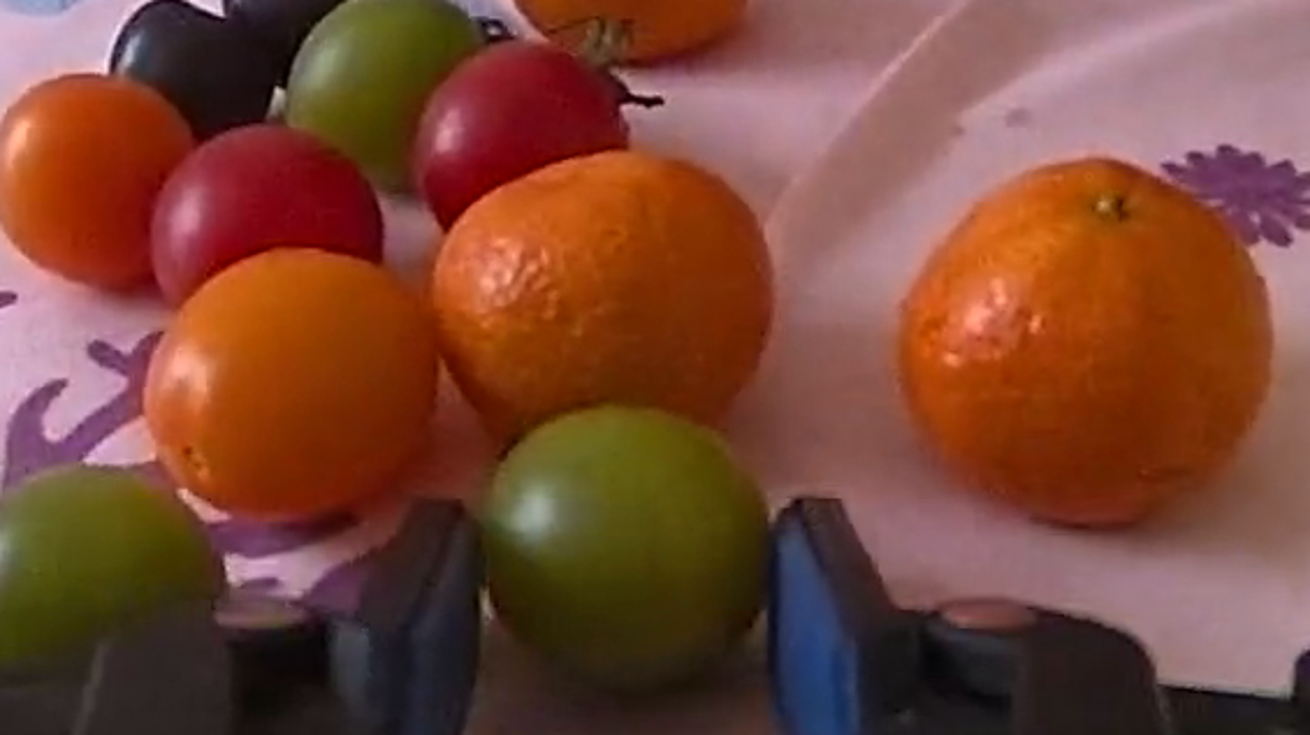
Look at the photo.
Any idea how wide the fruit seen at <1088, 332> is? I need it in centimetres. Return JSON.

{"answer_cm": 3.8}

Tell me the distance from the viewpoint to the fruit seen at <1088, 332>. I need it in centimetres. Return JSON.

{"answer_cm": 16.8}

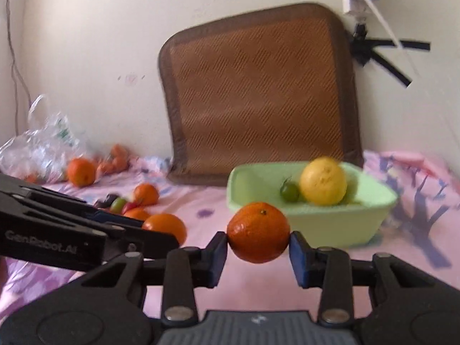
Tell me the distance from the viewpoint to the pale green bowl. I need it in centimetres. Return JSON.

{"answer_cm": 23.6}

